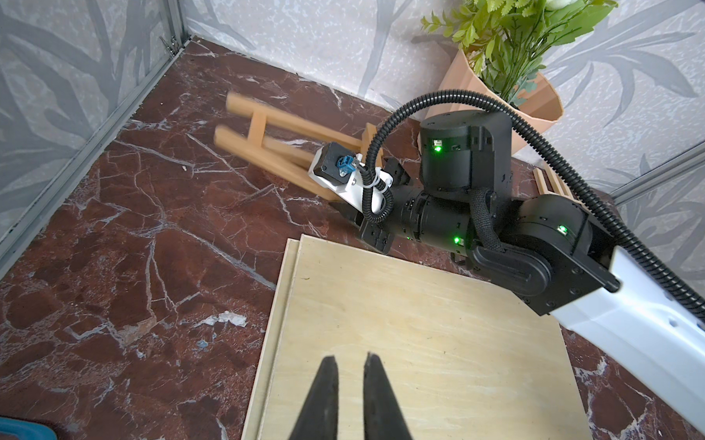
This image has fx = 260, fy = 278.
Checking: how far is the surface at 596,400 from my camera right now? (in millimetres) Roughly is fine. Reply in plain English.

Roughly 418 millimeters from the viewpoint.

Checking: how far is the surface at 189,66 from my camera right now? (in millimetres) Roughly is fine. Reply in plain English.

Approximately 464 millimeters.

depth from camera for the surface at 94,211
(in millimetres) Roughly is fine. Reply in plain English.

Close to 310 millimeters.

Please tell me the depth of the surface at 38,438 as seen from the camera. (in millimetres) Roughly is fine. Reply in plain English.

Its depth is about 214 millimeters.

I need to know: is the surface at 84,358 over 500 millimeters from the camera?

no

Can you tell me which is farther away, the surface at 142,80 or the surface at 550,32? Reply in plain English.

the surface at 142,80

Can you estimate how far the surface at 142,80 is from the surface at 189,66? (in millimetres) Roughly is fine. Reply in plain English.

96 millimeters or so.

